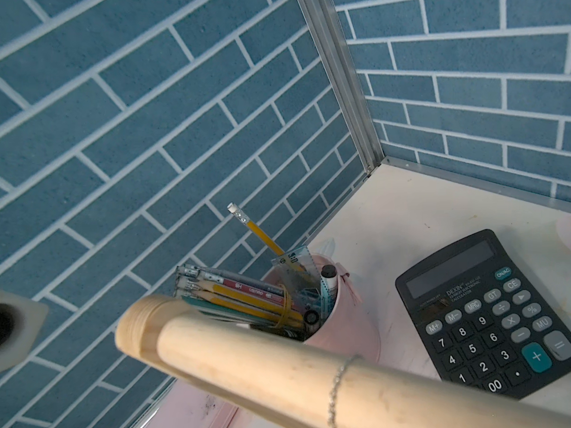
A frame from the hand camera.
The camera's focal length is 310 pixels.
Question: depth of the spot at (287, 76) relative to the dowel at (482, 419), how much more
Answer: 416mm.

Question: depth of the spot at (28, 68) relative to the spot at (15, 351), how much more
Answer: 193mm.

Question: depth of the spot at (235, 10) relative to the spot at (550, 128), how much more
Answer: 117mm.

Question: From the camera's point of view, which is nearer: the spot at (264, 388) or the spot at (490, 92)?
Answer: The spot at (264, 388).

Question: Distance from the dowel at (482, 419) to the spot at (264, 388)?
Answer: 54mm.

